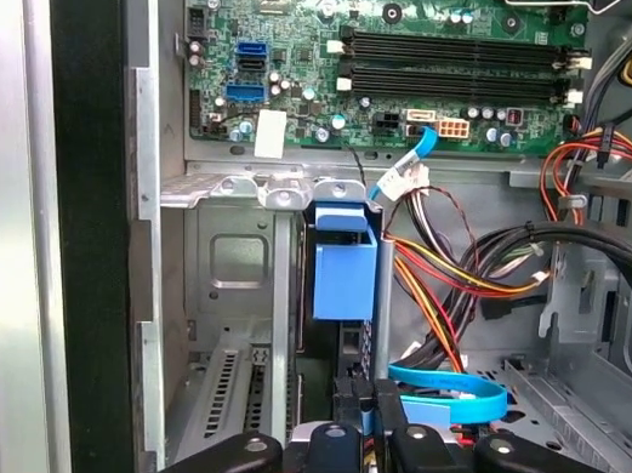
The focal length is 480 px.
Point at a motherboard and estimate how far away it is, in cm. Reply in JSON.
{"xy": [371, 30], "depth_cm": 29.2}
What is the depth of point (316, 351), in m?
0.17
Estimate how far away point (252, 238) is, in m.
0.32
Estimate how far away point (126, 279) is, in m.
0.14
